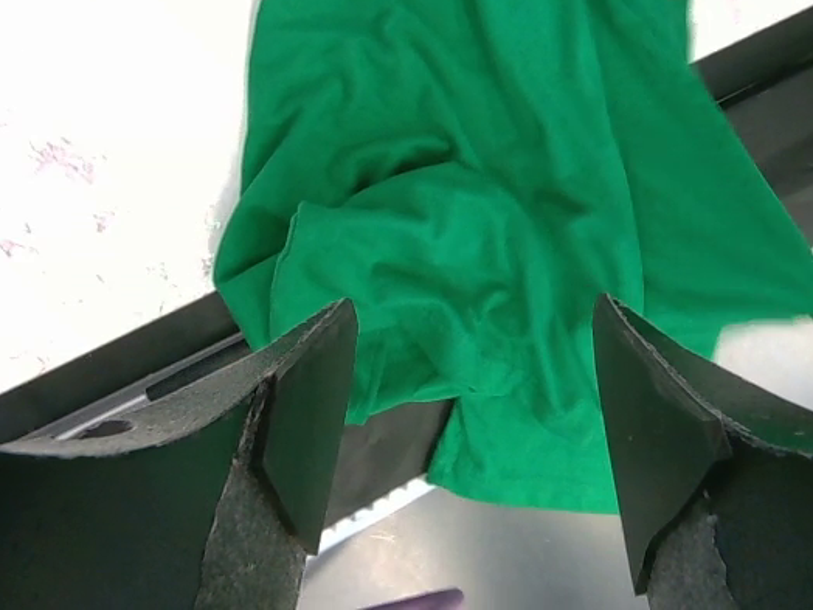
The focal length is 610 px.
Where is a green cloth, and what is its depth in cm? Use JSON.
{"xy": [491, 143], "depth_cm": 29.6}
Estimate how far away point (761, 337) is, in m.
0.404
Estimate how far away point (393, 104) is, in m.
0.280
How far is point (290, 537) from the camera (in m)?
0.100
